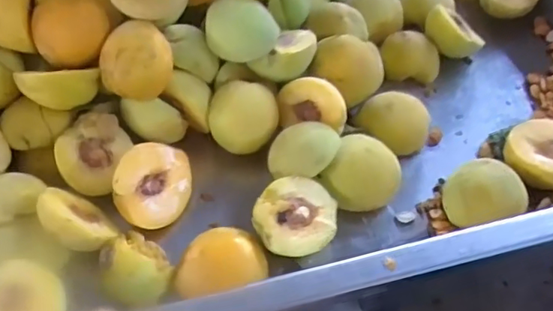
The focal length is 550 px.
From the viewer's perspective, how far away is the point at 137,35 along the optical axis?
41.1cm

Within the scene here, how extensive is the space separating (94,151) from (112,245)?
8.6 cm

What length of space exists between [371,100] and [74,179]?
24.8 centimetres

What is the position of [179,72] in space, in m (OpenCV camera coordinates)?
(-0.078, -0.067, 0.437)

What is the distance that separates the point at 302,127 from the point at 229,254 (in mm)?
118

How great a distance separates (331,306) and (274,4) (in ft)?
0.94

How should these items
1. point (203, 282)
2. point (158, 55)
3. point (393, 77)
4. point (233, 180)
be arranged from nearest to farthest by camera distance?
point (203, 282)
point (158, 55)
point (233, 180)
point (393, 77)

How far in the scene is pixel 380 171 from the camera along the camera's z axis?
41.4cm

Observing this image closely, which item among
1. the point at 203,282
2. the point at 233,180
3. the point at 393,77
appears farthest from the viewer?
the point at 393,77

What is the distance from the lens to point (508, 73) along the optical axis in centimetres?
52.8

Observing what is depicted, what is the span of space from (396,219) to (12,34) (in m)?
0.32

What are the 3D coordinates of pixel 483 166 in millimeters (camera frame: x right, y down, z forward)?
(149, 8, 409)

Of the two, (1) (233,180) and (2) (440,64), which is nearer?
(1) (233,180)

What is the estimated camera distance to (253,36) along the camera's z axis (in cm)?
44.2

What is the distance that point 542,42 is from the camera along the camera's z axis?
559 millimetres

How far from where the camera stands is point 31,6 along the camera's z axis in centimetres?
41.5

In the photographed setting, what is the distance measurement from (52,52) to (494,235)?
1.118 feet

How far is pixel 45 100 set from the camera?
0.41 meters

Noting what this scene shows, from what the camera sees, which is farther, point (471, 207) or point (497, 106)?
point (497, 106)

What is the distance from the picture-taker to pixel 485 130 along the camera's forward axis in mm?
481

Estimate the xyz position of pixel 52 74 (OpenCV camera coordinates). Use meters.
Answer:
(-0.169, -0.061, 0.405)

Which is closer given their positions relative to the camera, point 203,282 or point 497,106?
point 203,282

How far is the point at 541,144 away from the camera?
428mm
